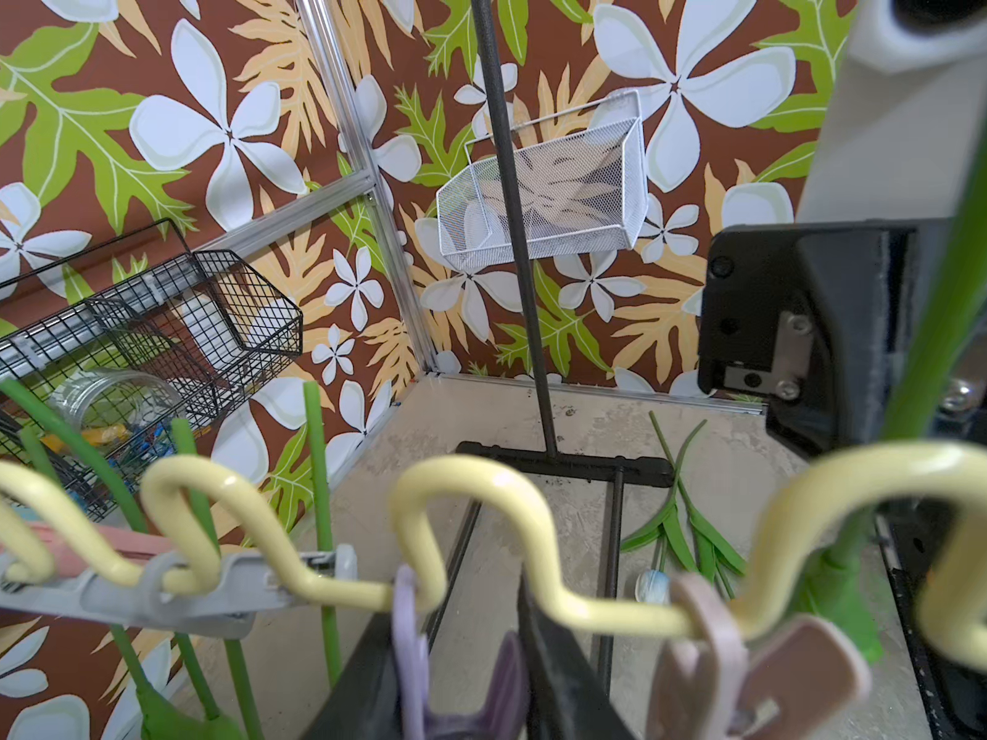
Is 60 mm more than the distance from the fingertips to the lilac clothespin at 412,641? Answer in JSON.
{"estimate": true}

